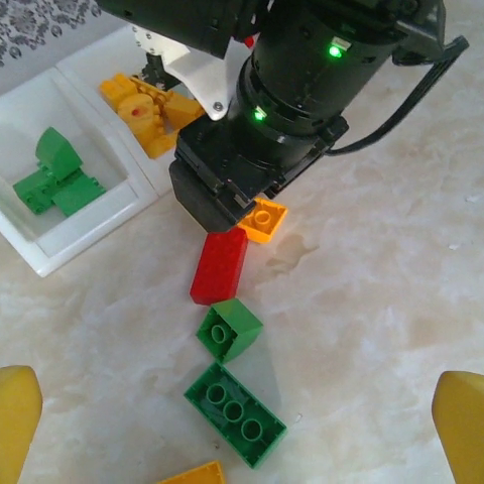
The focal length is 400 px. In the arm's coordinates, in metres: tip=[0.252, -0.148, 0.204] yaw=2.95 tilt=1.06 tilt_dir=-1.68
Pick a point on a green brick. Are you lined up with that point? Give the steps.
Green brick: at (244, 422)
Where the gripper would land if it went straight down: (278, 468)
Error right in the image ≈ -0.018 m
Error up in the image ≈ 0.023 m
Image right, in the arm's axes = (cos(yaw), sin(yaw)) = (cos(2.95), sin(2.95)) = (-0.982, 0.190)
Image up, in the arm's axes = (-sin(yaw), cos(yaw)) = (-0.190, -0.982)
Move = error right × image right + error up × image up = -0.018 × (-0.982, 0.190) + 0.023 × (-0.190, -0.982) = (0.013, -0.026) m
Target = tip + move = (0.252, -0.148) + (0.013, -0.026) = (0.265, -0.174) m
Distance to move = √(0.013² + (-0.026)²) = 0.029 m
Lined up (within 0.02 m)? 0.029 ≥ 0.02, so no
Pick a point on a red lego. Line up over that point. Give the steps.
Red lego: at (215, 282)
Where the gripper would land if it went straight down: (278, 468)
Error right in the image ≈ -0.040 m
Error up in the image ≈ 0.125 m
Image right, in the arm's axes = (cos(yaw), sin(yaw)) = (cos(2.95), sin(2.95)) = (-0.982, 0.190)
Image up, in the arm's axes = (-sin(yaw), cos(yaw)) = (-0.190, -0.982)
Move = error right × image right + error up × image up = -0.040 × (-0.982, 0.190) + 0.125 × (-0.190, -0.982) = (0.016, -0.130) m
Target = tip + move = (0.252, -0.148) + (0.016, -0.130) = (0.268, -0.278) m
Distance to move = √(0.016² + (-0.130)²) = 0.131 m
Lined up before moving (within 0.02 m)? 0.131 ≥ 0.02, so no
